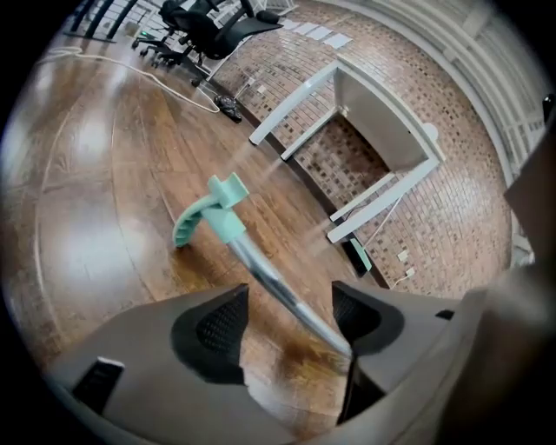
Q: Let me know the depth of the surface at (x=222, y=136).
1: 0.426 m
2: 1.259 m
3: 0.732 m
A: 1
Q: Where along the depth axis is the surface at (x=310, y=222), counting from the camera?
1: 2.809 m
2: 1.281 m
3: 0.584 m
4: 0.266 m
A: 3
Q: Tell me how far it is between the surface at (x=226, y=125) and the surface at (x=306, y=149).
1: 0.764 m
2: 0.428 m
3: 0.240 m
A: 1
